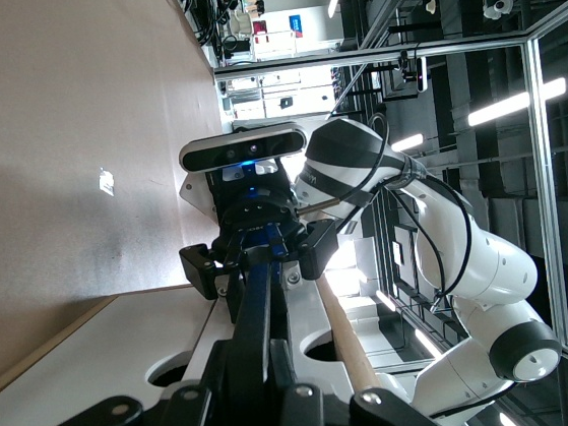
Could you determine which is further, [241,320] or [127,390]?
[127,390]

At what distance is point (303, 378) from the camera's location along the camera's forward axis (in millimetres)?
173

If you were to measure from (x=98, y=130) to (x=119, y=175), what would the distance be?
0.059m

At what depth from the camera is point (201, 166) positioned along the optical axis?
287 mm

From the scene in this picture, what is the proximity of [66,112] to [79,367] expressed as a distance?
0.732 ft

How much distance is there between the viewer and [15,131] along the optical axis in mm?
269

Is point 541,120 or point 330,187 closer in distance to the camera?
point 330,187

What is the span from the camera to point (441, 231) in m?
0.517

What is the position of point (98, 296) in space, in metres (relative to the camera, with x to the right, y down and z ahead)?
(-0.170, 0.076, 0.356)

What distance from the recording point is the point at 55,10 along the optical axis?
0.346 m

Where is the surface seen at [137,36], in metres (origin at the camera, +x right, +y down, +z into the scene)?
(-0.218, -0.263, 0.579)

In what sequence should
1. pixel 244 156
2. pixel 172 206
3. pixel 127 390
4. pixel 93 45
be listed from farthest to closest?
pixel 172 206 → pixel 93 45 → pixel 244 156 → pixel 127 390

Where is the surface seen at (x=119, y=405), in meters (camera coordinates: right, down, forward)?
(-0.046, 0.054, 0.109)

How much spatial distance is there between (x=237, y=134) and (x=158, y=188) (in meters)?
0.333

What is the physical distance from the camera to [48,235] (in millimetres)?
291

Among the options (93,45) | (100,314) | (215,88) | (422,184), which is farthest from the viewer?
(215,88)

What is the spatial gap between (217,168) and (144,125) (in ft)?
1.059

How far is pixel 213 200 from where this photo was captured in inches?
12.30

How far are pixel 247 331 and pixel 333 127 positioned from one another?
13.69 inches

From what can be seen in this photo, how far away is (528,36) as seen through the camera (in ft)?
4.564

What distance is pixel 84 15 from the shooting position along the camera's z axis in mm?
406

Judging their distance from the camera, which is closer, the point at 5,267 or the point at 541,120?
the point at 5,267

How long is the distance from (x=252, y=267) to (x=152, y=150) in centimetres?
43.8
